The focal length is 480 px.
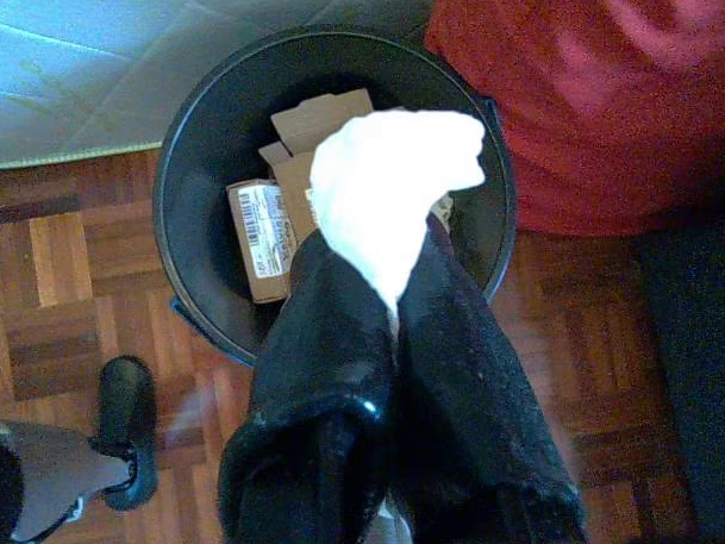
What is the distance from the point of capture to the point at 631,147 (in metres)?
0.395

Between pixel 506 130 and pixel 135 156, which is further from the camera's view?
pixel 135 156

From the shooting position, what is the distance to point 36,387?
66.5 centimetres

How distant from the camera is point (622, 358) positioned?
67.1cm

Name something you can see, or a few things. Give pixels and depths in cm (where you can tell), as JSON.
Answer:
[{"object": "round black bin", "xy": [202, 163], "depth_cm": 44.0}, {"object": "crumpled white tissue", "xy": [394, 187]}]

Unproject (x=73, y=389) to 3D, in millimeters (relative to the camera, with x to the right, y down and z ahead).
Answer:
(-407, 165, 664)

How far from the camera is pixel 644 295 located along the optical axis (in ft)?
2.192

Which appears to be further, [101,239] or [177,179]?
[101,239]

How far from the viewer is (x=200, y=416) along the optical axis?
26.02 inches

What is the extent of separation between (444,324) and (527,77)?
1.026ft

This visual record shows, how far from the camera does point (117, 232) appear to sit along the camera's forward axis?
66.1cm

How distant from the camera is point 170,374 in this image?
662mm

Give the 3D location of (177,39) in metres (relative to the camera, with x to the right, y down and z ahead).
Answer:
(-0.163, -0.205, 0.414)

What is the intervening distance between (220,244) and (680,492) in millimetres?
711

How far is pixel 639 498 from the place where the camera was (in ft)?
2.215

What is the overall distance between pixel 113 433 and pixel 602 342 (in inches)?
26.46

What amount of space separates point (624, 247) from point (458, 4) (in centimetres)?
47.1

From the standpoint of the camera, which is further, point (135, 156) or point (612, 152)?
point (135, 156)
